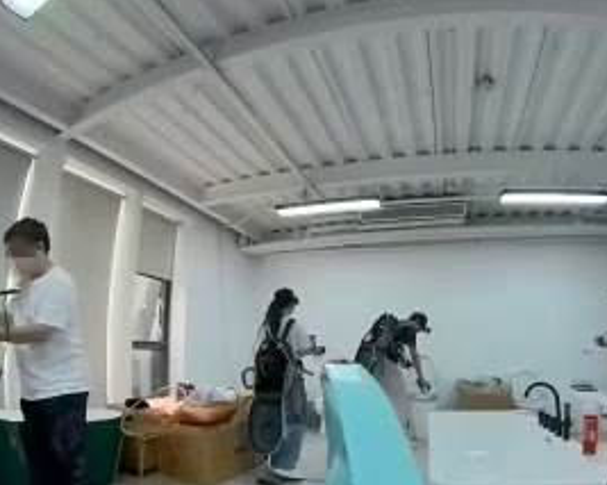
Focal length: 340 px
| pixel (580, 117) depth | 2.36 m. |
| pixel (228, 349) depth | 4.60 m. |
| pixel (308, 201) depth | 3.90 m. |
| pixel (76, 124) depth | 2.68 m. |
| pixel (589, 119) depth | 2.36 m. |
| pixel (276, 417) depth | 2.33 m. |
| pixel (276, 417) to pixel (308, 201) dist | 2.35 m. |
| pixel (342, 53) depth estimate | 2.30 m. |
